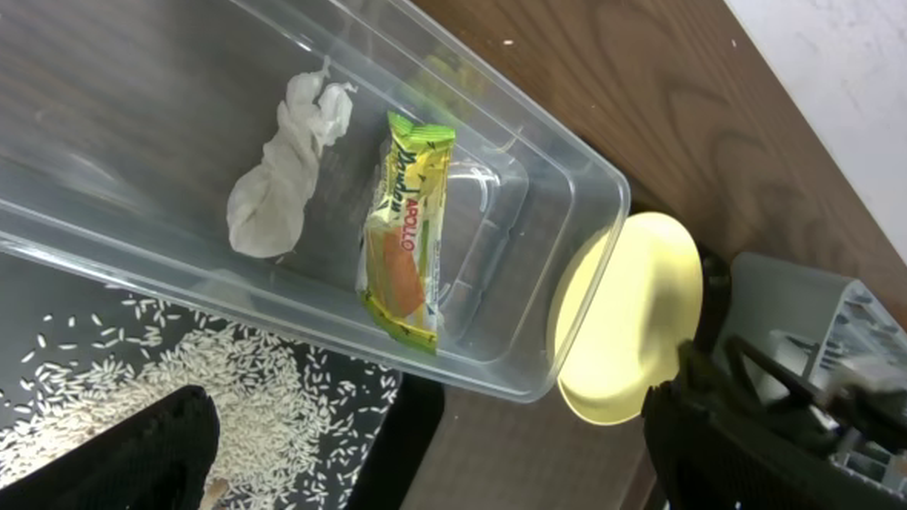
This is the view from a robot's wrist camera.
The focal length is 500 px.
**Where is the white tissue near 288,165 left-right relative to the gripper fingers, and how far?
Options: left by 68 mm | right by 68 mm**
left by 68 mm

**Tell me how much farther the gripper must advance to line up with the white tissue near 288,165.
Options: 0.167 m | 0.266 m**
0.167 m

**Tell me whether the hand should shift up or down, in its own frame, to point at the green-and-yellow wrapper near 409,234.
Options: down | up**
down

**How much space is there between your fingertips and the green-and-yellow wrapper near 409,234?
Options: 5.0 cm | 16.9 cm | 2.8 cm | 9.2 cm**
16.9 cm

